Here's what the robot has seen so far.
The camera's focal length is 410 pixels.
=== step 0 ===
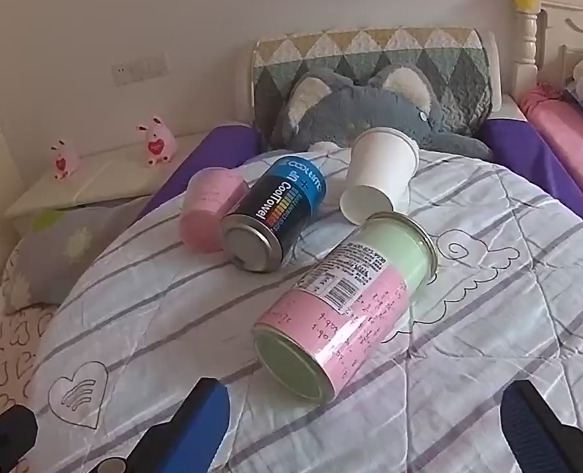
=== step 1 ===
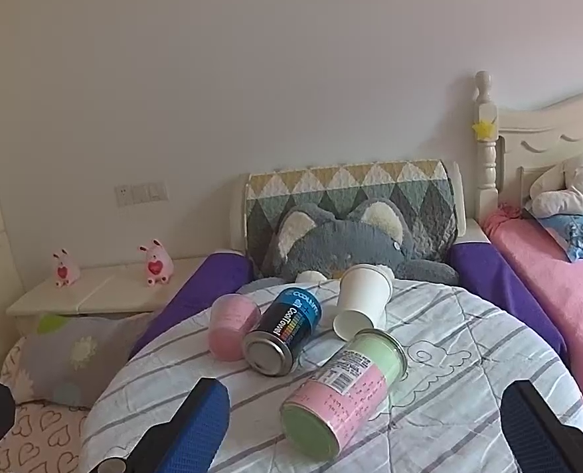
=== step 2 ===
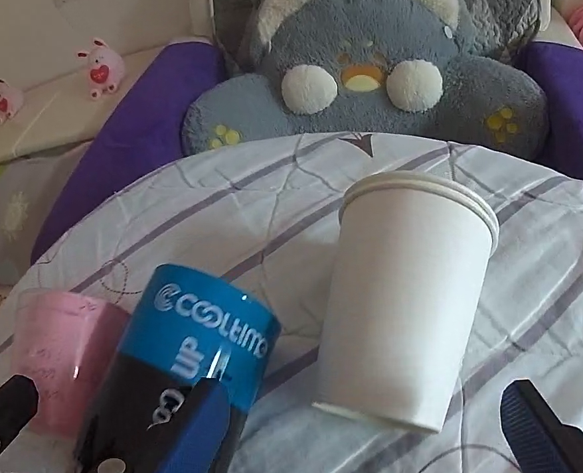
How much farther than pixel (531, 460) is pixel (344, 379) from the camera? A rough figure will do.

60 mm

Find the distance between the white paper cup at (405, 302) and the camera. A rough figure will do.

139 mm

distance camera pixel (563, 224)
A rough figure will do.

201 mm

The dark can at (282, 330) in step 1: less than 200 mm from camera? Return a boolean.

false

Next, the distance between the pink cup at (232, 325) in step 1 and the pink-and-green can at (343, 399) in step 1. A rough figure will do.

204 mm

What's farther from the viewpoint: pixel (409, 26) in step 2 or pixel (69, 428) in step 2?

pixel (409, 26) in step 2

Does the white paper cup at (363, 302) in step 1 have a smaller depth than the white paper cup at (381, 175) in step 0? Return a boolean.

false

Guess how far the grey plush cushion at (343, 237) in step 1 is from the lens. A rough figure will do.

1125 mm

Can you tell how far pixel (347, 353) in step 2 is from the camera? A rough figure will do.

141 mm

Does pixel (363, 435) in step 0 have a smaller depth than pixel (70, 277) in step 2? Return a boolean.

true

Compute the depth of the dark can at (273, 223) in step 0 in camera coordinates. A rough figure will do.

341 mm

